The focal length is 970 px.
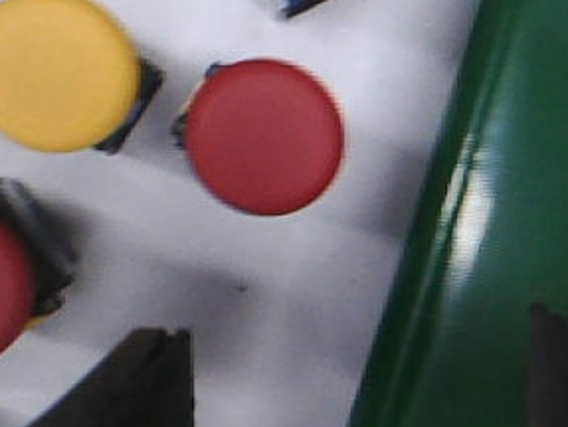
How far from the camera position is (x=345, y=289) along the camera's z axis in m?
0.314

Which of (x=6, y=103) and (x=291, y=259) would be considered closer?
(x=6, y=103)

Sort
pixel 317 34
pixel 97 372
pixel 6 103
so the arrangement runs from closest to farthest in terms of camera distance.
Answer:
pixel 97 372 < pixel 6 103 < pixel 317 34

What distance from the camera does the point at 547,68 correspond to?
9.50 inches

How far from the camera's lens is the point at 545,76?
9.51 inches

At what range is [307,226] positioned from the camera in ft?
1.020

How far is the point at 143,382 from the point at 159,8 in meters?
0.216

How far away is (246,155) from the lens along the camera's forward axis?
0.762 feet

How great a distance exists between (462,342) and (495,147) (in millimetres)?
50

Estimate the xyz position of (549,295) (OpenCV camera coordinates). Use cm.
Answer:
(6.8, 2.1, 24.7)

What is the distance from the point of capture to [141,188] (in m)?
0.307

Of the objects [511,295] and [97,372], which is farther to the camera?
[511,295]

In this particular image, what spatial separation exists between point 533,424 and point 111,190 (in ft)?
0.674

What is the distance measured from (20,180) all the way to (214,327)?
0.244ft

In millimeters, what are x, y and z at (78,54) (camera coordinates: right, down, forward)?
(-47, -37, 228)

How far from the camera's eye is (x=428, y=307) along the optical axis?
0.805 ft

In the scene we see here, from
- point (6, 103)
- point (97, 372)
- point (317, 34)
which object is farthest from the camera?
point (317, 34)

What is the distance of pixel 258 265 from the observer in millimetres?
311

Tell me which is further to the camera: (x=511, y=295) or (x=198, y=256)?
(x=198, y=256)

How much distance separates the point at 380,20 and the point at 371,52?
1.1cm

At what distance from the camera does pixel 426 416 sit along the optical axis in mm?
247

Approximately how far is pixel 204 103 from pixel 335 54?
8.7cm

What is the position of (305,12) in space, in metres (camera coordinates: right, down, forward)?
(0.007, -0.063, 0.305)
